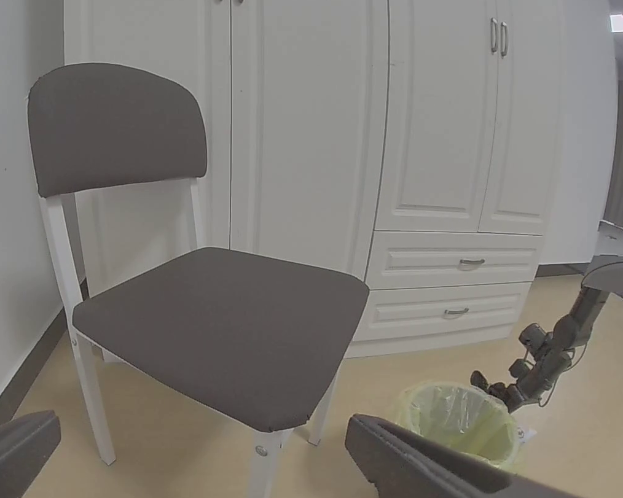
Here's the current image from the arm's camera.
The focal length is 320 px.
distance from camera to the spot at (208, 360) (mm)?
~327 millimeters

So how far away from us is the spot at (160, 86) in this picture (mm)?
~505 millimeters

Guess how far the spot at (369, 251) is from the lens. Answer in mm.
~947 millimeters

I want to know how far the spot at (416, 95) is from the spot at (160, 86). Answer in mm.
~657 millimeters

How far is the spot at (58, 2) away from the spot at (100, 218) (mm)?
~922 millimeters

